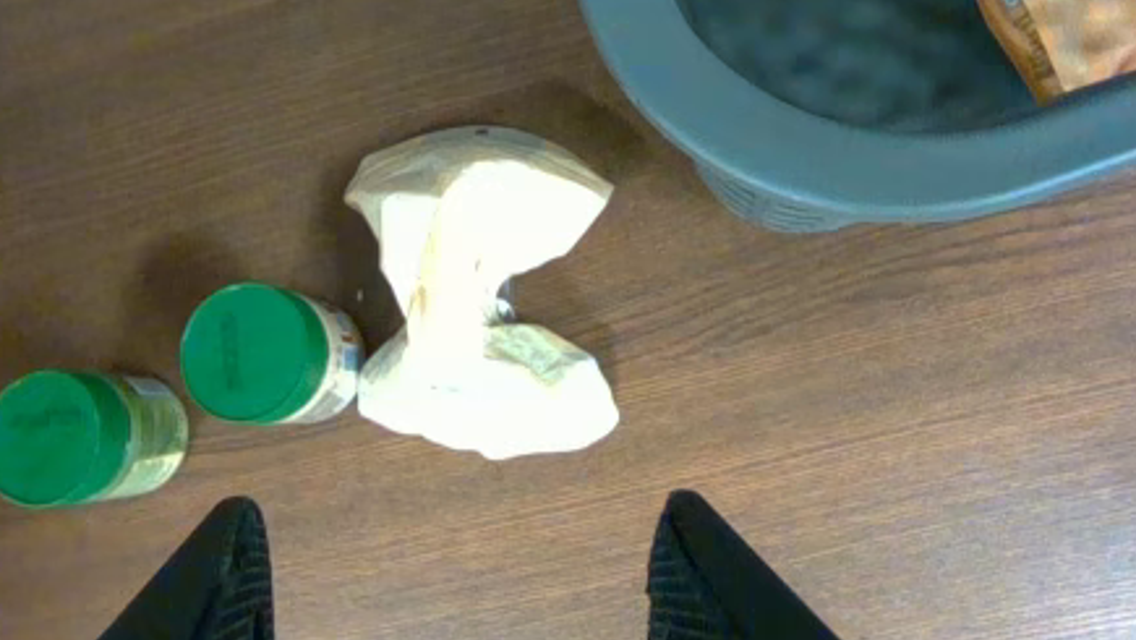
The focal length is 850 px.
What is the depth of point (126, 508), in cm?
48.4
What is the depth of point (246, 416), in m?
0.392
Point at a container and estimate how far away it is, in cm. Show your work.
Location: (82, 429)
Edges: (84, 372), (84, 502)
Size in the image = 502 - 372 = 130 px
Physical size ≈ 6.3 cm
Depth = focal length * physical size / size in the image = 850 * 6.3 / 130 = 41.2 cm
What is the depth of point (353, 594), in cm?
45.0
